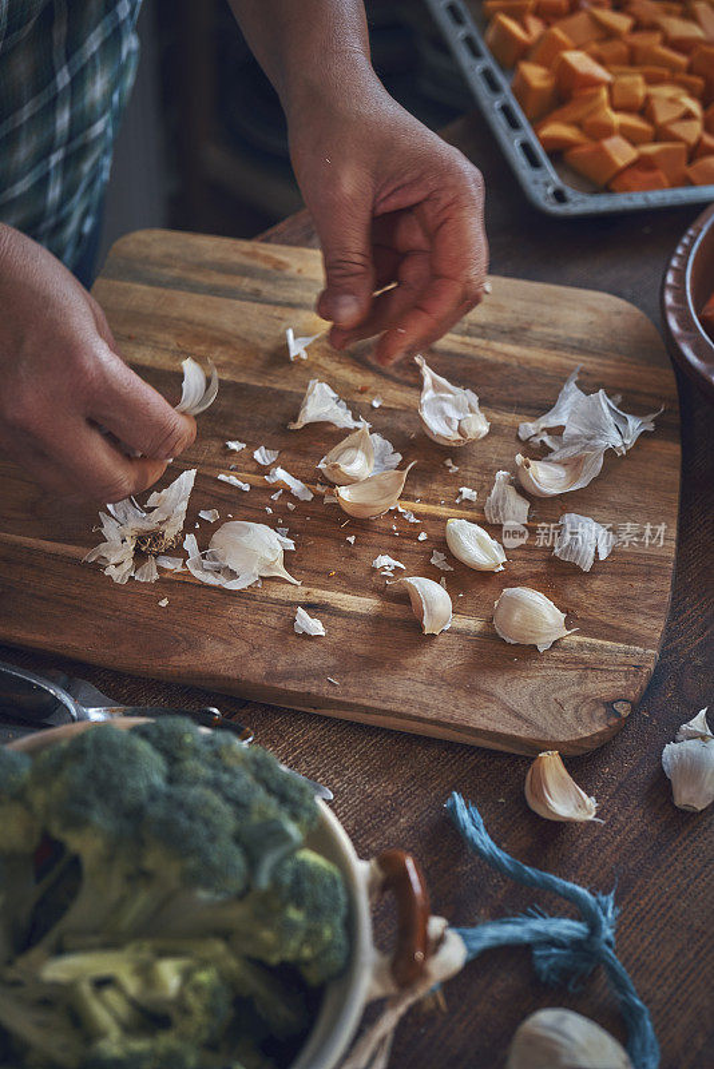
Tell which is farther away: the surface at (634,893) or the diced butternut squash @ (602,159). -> the diced butternut squash @ (602,159)
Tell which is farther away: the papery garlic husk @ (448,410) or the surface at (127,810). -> the papery garlic husk @ (448,410)
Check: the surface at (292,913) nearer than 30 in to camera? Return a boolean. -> true
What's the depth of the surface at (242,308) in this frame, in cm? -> ~60.0 cm
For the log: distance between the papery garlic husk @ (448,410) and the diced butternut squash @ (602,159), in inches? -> ~7.1 in
